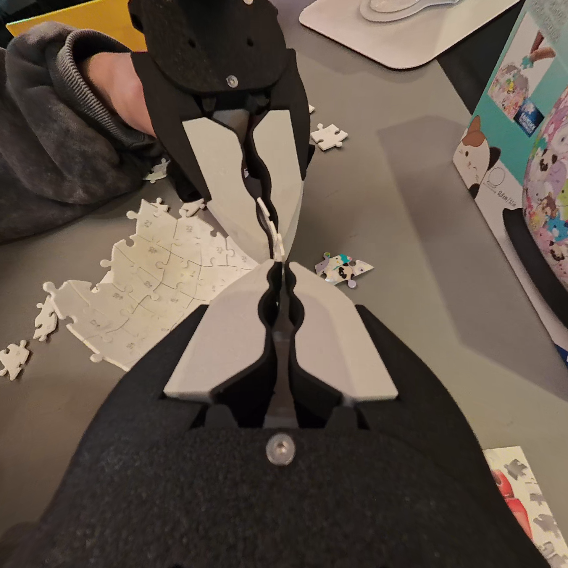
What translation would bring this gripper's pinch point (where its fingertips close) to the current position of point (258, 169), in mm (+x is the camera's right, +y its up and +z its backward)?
(-16, 62, -7)

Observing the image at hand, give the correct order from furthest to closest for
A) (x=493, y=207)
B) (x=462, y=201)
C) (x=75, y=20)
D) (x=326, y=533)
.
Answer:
1. (x=75, y=20)
2. (x=462, y=201)
3. (x=493, y=207)
4. (x=326, y=533)

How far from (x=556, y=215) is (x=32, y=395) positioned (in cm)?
39.3

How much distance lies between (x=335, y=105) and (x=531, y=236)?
0.731 ft

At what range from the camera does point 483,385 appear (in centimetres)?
14.0

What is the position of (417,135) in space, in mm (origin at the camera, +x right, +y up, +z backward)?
(122, 136, -219)

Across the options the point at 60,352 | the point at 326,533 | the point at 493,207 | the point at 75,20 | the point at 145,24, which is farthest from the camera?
the point at 75,20

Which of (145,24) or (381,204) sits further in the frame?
(381,204)

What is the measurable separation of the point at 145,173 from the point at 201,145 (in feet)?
0.683

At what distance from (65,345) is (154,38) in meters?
0.249

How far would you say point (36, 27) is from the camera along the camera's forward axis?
7.22 inches

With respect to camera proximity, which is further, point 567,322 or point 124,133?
point 124,133

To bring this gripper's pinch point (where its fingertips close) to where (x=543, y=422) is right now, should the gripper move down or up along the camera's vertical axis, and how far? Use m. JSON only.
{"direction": "down", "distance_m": 0.085}

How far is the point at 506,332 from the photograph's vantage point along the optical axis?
0.482 feet

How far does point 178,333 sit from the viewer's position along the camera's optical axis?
0.081 m

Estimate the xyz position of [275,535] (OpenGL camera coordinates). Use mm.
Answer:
(-1, -41, -39)

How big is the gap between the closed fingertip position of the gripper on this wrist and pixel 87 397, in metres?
0.198

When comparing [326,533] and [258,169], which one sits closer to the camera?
[326,533]

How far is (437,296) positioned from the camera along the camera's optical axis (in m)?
0.164

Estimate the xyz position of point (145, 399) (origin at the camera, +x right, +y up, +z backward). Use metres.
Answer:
(-0.036, -0.030, -0.062)

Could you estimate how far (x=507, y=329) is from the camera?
0.483ft

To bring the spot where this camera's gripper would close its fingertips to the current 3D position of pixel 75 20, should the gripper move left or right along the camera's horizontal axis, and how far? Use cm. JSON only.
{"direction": "left", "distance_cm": 23.3}

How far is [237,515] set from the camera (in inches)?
1.61

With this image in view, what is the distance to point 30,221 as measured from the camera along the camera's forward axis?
28.0 centimetres

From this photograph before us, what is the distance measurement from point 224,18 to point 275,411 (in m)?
0.225

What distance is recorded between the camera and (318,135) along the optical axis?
0.802ft

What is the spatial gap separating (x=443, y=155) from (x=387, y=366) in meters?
0.217
